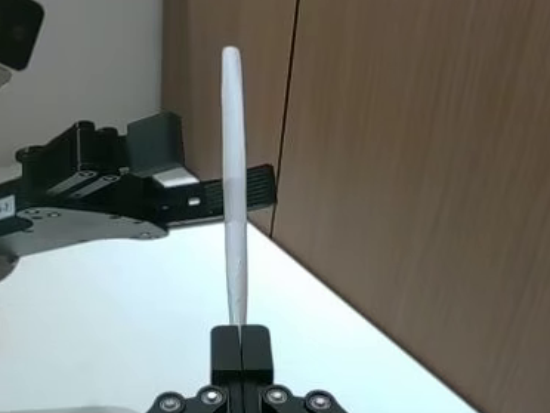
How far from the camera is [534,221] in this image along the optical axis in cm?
44.3

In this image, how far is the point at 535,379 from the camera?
463 mm

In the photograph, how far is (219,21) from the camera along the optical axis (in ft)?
2.532

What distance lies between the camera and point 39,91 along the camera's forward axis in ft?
2.807

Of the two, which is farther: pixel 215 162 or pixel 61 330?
pixel 215 162

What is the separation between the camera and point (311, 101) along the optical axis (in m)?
0.639

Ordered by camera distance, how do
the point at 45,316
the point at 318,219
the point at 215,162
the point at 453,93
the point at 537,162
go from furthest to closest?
the point at 215,162, the point at 318,219, the point at 45,316, the point at 453,93, the point at 537,162

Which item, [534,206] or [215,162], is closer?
[534,206]

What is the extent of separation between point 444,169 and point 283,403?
1.289 feet

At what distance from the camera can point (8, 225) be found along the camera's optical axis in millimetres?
274

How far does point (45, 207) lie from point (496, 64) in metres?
0.343

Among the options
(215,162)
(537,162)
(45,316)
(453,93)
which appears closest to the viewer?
(537,162)

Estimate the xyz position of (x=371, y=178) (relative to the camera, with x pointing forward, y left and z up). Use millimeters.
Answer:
(578, -92, 27)

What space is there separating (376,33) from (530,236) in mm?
223

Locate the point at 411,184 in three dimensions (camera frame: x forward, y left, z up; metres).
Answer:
(0.538, -0.120, 0.020)

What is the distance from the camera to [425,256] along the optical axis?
53.8 cm

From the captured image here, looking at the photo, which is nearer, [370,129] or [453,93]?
[453,93]

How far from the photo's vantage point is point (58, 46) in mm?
843

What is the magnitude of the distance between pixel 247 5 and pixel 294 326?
389 mm

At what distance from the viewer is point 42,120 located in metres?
0.877

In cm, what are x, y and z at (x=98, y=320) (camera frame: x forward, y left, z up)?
(54.4, 16.9, -11.0)

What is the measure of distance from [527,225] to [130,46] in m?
0.671

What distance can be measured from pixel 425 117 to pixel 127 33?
557mm
